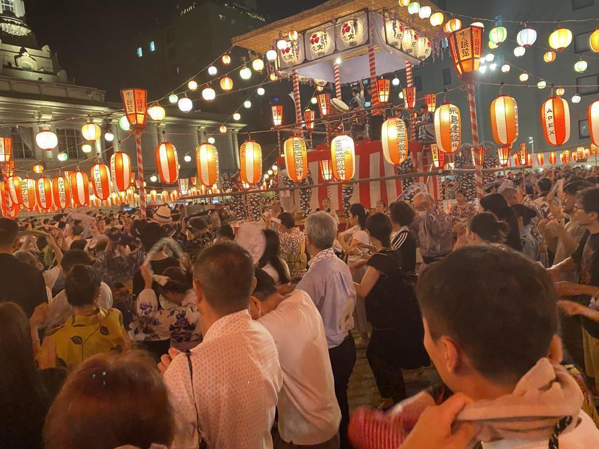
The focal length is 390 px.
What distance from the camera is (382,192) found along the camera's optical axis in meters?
12.4

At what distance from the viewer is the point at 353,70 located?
18.0m

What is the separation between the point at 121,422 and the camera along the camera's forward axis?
1052 millimetres

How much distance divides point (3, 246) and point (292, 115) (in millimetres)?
37041

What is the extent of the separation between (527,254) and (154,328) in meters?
4.23

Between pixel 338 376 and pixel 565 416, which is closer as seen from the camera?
pixel 565 416

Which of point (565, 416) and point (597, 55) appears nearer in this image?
point (565, 416)

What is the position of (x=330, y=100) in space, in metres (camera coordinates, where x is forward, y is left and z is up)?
(16.89, -1.34, 5.32)

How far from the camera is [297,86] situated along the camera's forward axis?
50.8ft

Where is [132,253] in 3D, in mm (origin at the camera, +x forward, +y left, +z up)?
(6176, 2615, -453)

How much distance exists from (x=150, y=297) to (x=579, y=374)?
9.15 ft

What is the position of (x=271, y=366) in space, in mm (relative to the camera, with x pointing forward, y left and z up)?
(1854, 133, -667)

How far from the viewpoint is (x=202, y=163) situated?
9.69 m

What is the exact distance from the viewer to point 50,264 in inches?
251

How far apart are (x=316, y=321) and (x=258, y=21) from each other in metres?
55.2

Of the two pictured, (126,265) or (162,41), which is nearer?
(126,265)

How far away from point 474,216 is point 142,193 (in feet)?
19.0

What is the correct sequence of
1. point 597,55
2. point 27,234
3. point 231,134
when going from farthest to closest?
point 231,134, point 597,55, point 27,234

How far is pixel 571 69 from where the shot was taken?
26.8 metres

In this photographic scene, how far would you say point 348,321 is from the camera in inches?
127

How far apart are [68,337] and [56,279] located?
3.05 metres

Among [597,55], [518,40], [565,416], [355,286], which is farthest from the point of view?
[597,55]

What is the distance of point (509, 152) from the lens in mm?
21078
